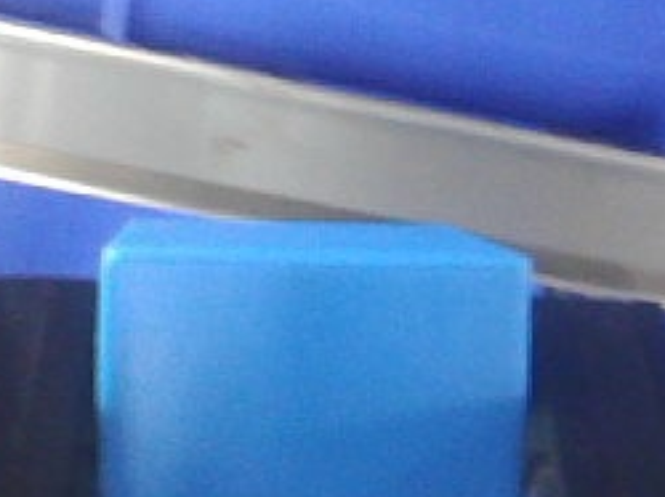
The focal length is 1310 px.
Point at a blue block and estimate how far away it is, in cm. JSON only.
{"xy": [312, 386], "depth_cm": 10.0}
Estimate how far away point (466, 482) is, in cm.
10.0
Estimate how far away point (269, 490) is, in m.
0.100
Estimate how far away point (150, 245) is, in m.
0.100
